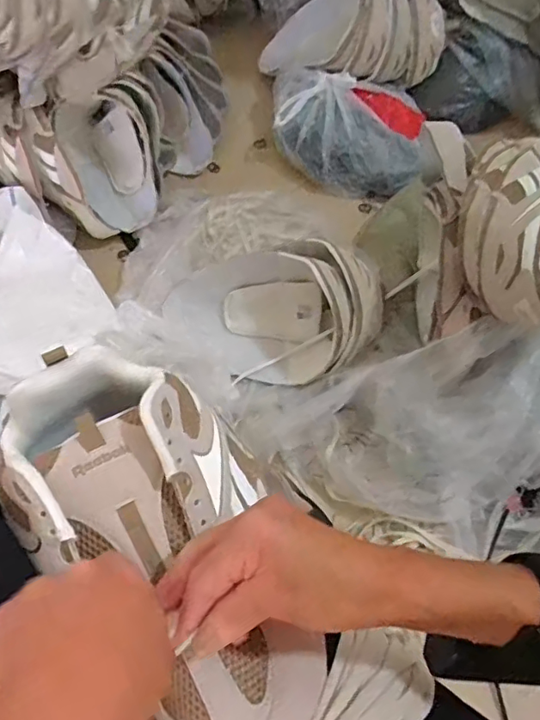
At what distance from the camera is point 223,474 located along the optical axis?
349 mm

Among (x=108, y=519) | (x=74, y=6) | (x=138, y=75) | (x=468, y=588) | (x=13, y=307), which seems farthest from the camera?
(x=138, y=75)

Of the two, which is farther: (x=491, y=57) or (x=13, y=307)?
(x=491, y=57)

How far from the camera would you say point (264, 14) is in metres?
1.02

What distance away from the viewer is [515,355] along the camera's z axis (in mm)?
659

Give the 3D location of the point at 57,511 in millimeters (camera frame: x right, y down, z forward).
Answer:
(-114, 81, 299)

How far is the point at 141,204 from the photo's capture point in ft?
2.81

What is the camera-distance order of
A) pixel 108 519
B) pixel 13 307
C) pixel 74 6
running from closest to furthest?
pixel 108 519, pixel 74 6, pixel 13 307

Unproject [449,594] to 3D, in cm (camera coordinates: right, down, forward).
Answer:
(8.5, 11.2, 26.5)

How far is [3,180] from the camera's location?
0.81 meters

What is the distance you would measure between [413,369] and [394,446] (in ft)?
0.32

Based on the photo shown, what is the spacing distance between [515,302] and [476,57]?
0.58 meters

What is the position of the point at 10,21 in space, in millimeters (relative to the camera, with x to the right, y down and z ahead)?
(-299, -390, 642)

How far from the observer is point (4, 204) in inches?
31.02

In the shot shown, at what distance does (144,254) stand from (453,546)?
0.58 m

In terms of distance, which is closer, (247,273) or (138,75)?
(247,273)

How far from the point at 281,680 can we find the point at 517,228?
46.4 centimetres

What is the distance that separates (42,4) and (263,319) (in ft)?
1.47

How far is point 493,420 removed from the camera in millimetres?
682

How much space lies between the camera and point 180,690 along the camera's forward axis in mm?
293

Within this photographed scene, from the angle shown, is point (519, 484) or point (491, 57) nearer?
point (519, 484)

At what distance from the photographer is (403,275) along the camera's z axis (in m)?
0.81

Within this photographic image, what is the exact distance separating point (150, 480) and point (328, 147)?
0.72m
